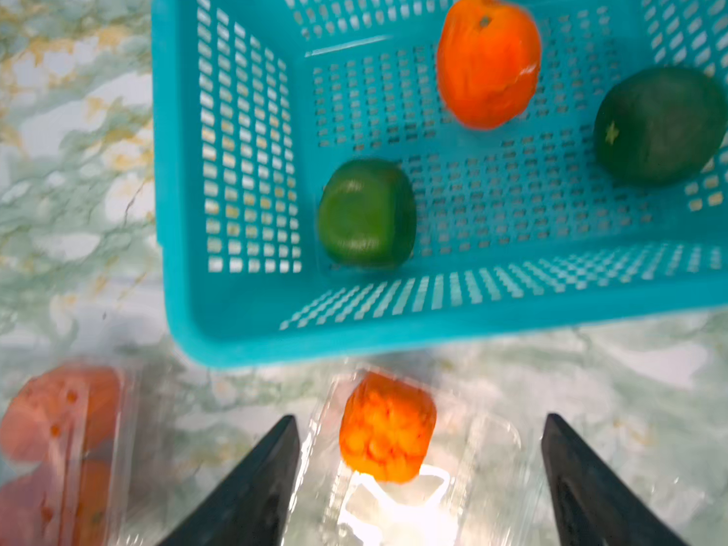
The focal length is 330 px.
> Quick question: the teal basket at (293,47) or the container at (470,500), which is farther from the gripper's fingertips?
teal basket
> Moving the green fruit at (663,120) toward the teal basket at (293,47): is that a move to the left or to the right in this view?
left
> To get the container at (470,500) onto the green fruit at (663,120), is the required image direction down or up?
up
